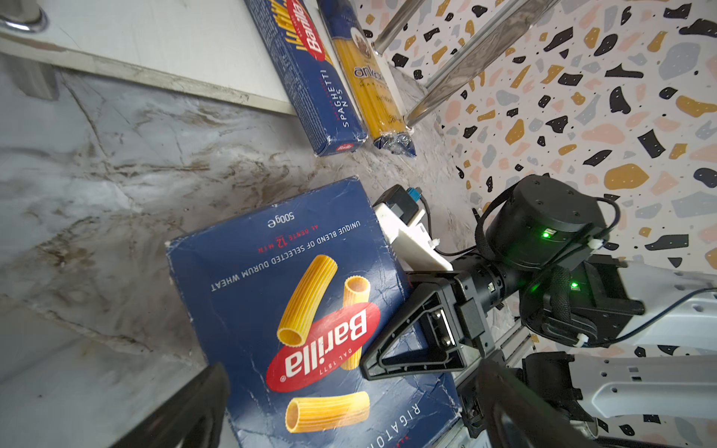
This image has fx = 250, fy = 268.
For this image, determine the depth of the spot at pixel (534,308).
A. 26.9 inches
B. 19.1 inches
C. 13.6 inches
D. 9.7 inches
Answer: D
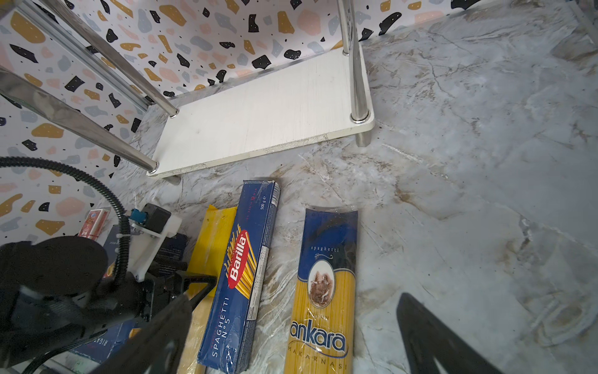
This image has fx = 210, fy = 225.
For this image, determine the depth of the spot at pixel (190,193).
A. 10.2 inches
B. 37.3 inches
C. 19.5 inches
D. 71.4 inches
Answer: C
